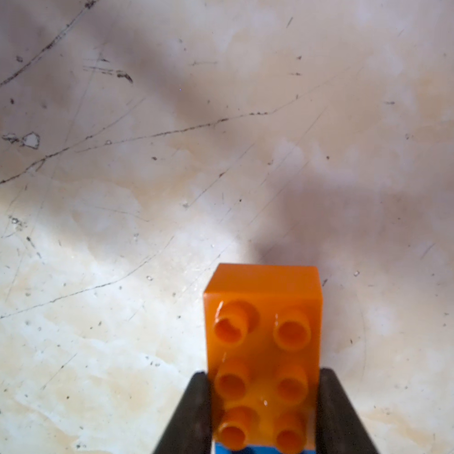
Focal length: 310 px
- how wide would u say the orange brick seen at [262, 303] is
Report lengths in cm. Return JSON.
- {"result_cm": 3.0}
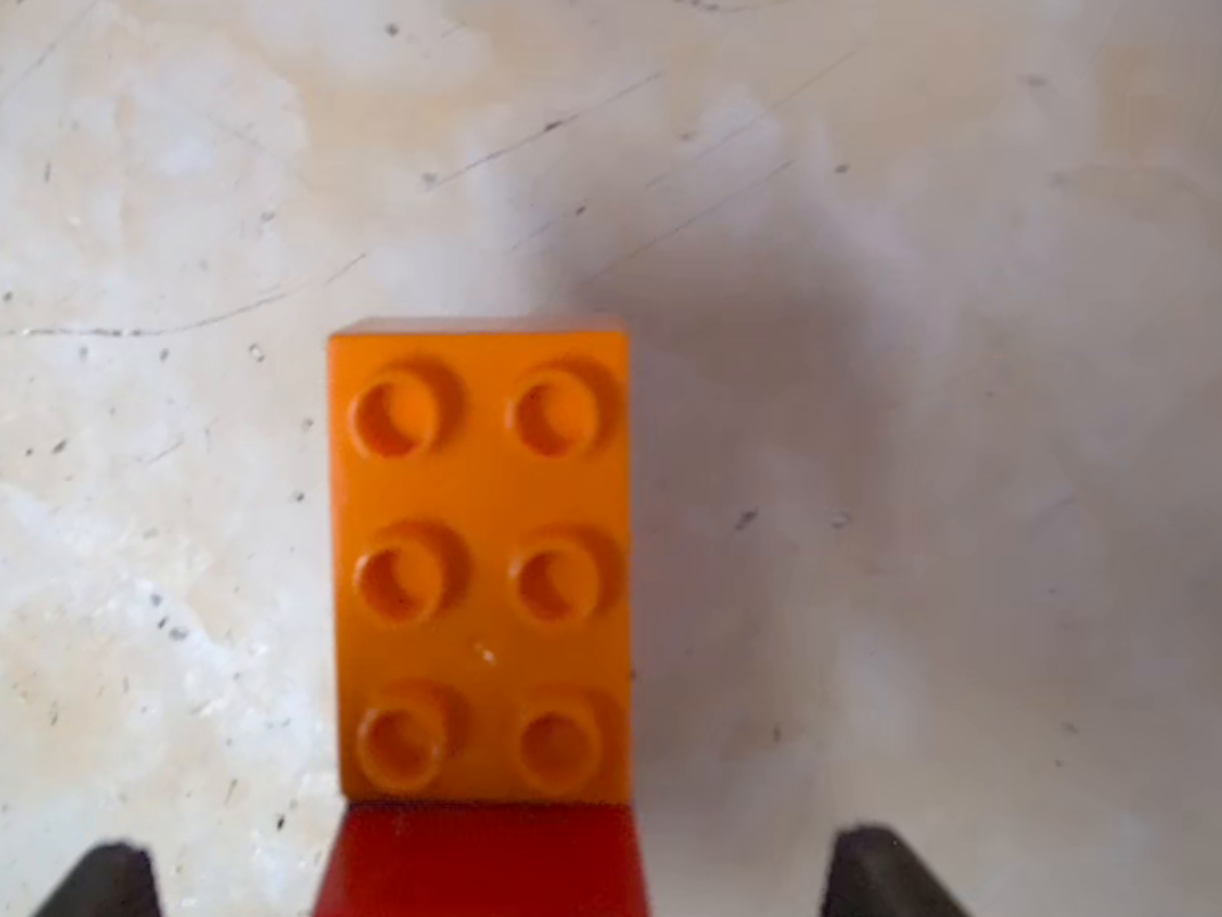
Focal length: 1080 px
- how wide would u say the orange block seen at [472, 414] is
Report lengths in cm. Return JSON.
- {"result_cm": 3.0}
